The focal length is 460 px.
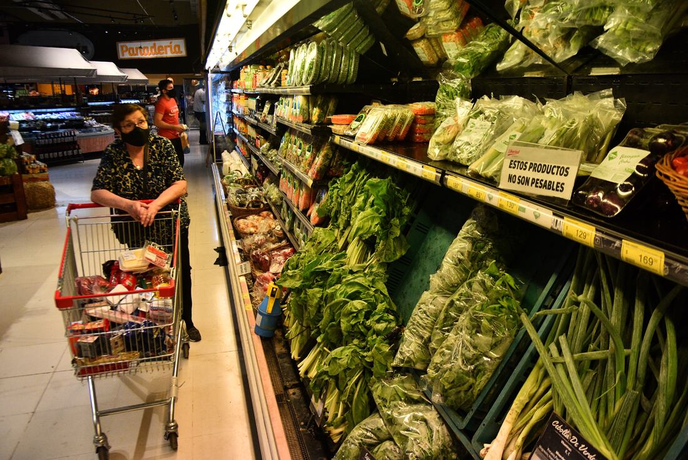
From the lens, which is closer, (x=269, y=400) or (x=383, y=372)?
(x=383, y=372)

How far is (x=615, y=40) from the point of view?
127 centimetres

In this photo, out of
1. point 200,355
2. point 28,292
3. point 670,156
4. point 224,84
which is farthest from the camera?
point 224,84

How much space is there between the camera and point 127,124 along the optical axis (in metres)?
2.67

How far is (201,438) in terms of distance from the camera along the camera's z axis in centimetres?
255

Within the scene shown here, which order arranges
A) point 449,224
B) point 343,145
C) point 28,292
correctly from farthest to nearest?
1. point 28,292
2. point 343,145
3. point 449,224

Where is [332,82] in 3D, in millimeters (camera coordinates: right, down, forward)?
(-74, -941, 2920)

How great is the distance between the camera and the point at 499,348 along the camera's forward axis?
1294 mm

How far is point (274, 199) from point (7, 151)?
4.15 metres

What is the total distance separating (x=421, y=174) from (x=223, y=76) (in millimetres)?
9310

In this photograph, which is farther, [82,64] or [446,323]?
[82,64]

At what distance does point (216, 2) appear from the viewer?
4.07m

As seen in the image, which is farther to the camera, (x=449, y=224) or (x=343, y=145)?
(x=343, y=145)

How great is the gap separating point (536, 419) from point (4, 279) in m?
5.18

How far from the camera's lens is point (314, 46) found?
2938 mm

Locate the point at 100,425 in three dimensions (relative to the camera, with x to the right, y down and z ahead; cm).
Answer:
(-131, 105, 245)

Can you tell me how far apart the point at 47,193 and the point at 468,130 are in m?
7.62

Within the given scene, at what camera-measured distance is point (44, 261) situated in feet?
16.7

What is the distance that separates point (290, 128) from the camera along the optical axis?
175 inches

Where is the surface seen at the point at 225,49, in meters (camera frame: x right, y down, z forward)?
(-1.69, -2.58, 6.52)

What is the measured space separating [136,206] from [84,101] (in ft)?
49.7

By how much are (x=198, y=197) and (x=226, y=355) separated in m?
5.11

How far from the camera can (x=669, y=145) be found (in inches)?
38.3
